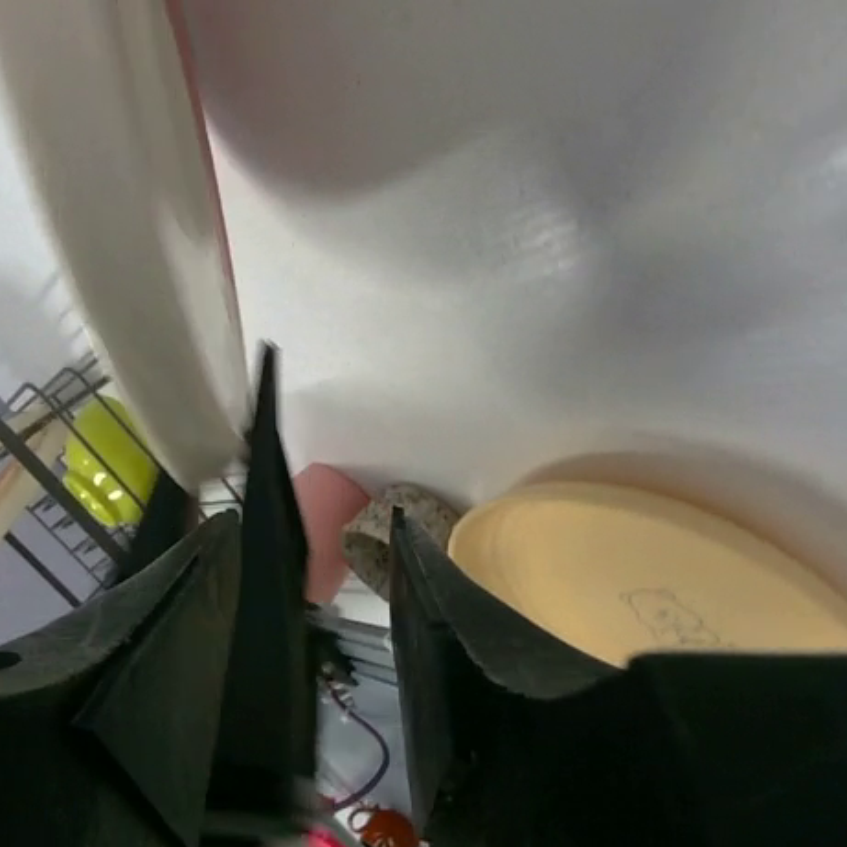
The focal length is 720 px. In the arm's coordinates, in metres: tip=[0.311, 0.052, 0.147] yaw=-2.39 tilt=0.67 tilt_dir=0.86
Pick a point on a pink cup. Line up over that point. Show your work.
Pink cup: pixel (329, 496)
Going straight down, the gripper lands at: (609, 206)
Offset right in the picture ≈ -0.093 m
Offset up in the picture ≈ -0.233 m
Picture right, in the arm's axes = (cos(yaw), sin(yaw)) = (cos(-2.39), sin(-2.39)) = (-0.731, -0.683)
Picture up, in the arm's axes = (-sin(yaw), cos(yaw)) = (0.683, -0.731)
Move = offset right · picture right + offset up · picture up = -0.093 · (-0.731, -0.683) + (-0.233) · (0.683, -0.731) = (-0.091, 0.234) m
Target = tip + move = (0.311, 0.052) + (-0.091, 0.234) = (0.220, 0.286) m
Distance to move = √((-0.091)² + 0.234²) = 0.251 m
Lined up already (within 0.02 m)? 0.251 ≥ 0.02, so no
